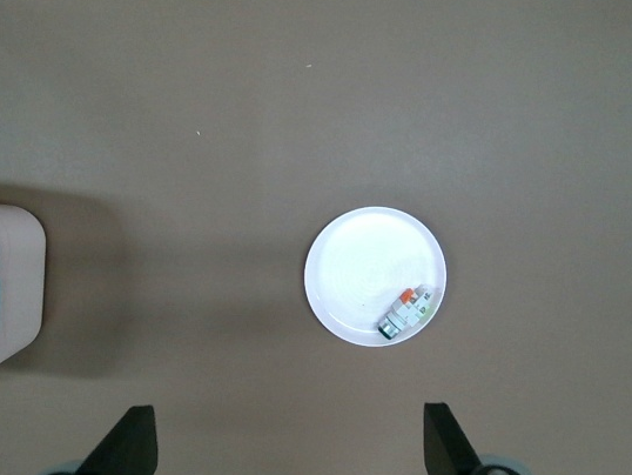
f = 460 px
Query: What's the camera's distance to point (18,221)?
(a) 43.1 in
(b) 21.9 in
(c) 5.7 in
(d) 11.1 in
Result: (b)
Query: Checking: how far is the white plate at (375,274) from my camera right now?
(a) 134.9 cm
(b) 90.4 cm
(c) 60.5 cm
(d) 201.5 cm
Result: (c)
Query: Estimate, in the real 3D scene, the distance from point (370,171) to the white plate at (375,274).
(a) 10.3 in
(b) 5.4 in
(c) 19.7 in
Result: (b)
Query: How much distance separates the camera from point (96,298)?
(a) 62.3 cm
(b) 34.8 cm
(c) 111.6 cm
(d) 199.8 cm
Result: (a)
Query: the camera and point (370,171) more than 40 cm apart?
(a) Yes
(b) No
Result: (a)
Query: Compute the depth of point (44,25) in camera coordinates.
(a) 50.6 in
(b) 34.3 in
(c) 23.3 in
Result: (c)
